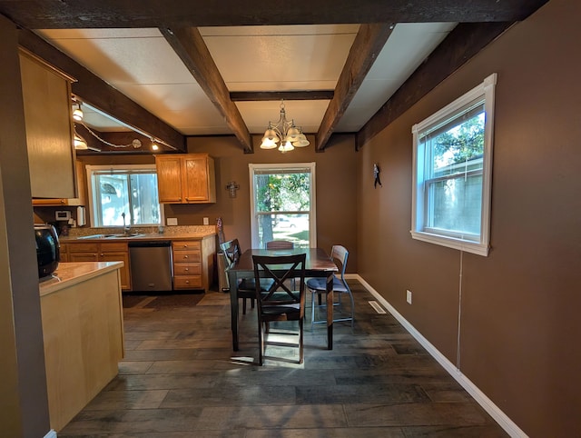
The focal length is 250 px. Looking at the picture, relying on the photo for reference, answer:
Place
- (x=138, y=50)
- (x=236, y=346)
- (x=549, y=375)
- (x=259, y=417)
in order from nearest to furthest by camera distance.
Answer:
(x=549, y=375)
(x=259, y=417)
(x=138, y=50)
(x=236, y=346)

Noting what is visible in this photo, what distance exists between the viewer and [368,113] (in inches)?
133

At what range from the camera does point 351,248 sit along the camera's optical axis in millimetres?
4391

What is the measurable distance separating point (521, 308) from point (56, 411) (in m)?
2.69

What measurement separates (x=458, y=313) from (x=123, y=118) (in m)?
3.56

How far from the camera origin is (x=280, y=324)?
2789 millimetres

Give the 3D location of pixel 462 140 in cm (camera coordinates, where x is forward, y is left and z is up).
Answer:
(182, -127, 58)

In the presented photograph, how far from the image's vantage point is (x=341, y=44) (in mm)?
1900

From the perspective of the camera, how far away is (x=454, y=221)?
1.94 meters

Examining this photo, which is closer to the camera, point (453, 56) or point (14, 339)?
point (14, 339)

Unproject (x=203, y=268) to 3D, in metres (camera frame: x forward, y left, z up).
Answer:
(3.80, 1.33, -0.76)

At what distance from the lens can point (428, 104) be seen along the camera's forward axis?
2.13m

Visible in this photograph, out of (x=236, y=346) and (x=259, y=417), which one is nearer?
(x=259, y=417)

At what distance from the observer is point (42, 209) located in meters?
4.17

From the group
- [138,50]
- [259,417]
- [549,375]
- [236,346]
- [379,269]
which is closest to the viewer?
[549,375]

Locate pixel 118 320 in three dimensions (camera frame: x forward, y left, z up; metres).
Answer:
(2.01, 1.39, -0.82)

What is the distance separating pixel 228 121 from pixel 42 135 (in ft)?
5.29

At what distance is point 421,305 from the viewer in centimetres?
231

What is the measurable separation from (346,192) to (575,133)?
3320mm

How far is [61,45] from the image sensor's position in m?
1.79

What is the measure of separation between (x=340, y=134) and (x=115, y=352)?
4.12m

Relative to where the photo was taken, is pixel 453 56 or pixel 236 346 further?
pixel 236 346

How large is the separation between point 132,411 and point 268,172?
137 inches
